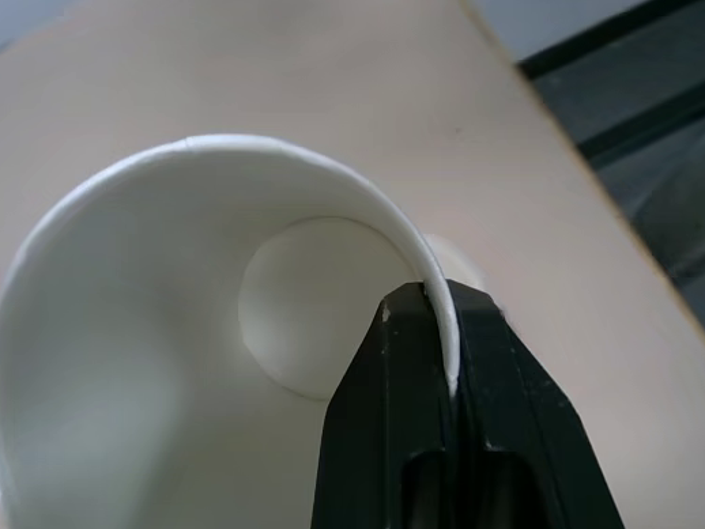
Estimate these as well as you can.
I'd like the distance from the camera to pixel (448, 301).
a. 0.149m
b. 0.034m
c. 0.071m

c

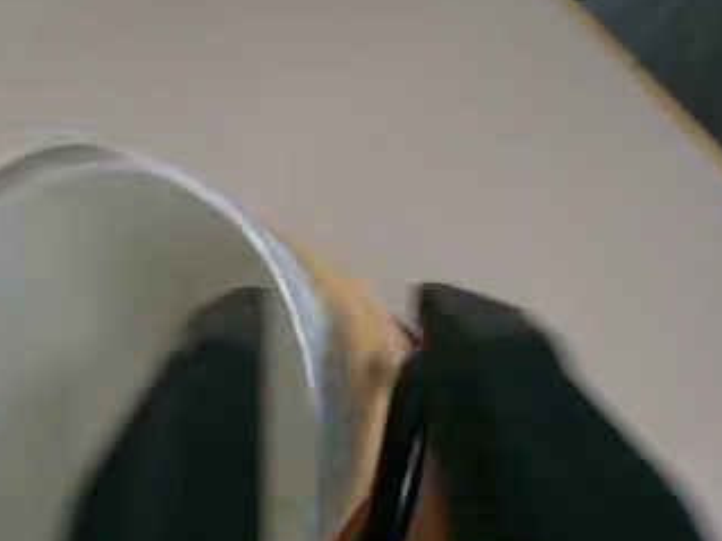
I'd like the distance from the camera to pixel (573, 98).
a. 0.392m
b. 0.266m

b

